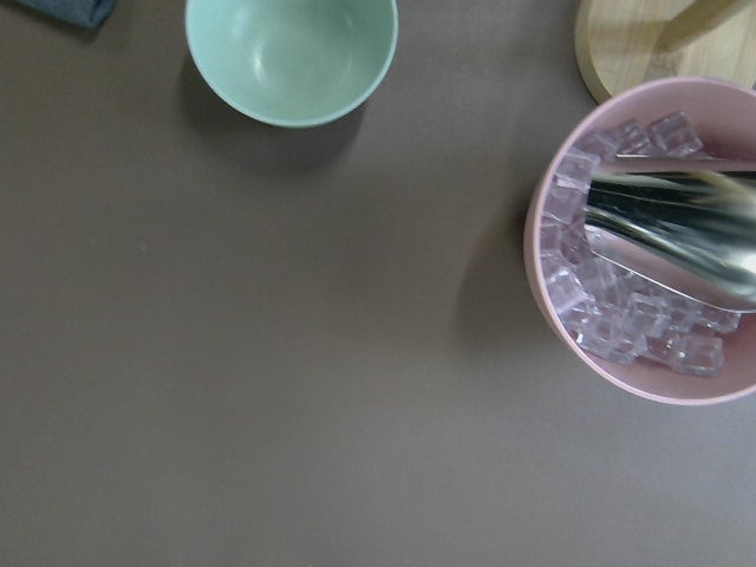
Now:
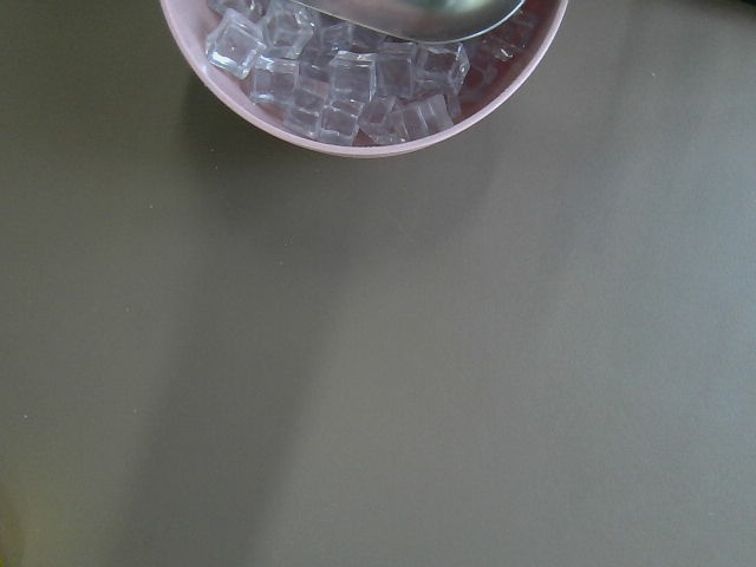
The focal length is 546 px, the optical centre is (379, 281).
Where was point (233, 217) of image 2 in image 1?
[528, 417]
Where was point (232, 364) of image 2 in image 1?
[527, 541]
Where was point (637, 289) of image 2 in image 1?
out of view
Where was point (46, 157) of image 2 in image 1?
[370, 365]
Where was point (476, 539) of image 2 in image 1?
out of view
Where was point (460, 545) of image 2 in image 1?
out of view
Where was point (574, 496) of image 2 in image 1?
out of view
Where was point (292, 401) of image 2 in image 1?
out of view
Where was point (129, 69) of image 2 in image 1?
[441, 289]
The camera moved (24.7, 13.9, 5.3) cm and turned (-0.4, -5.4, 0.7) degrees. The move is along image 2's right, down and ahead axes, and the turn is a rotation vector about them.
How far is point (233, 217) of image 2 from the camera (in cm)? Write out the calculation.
Same point in image 1: (528, 417)
Lens distortion: small
Without the rotation = (528, 417) rotated by (0.4, 5.4, -0.7) degrees = (586, 415)
Parallax in x = 586 - 233 = 353 px
Pixels from centre = 586 - 379 = 207 px
Depth = (focal length * move right - pixels from centre * move ahead) / parallax = (546 * 24.7 - 207 * 5.3) / 353 = (13486.2 - 1097.1) / 353 = 12389.1 / 353 = 35.1 cm
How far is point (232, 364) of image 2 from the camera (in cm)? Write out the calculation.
Same point in image 1: (527, 541)
Lens distortion: small
Without the rotation = (527, 541) rotated by (0.4, 5.4, -0.7) degrees = (587, 542)
Parallax in x = 587 - 232 = 355 px
Pixels from centre = 587 - 379 = 208 px
Depth = (focal length * move right - pixels from centre * move ahead) / parallax = (546 * 24.7 - 208 * 5.3) / 355 = (13486.2 - 1102.4) / 355 = 12383.8 / 355 = 34.9 cm
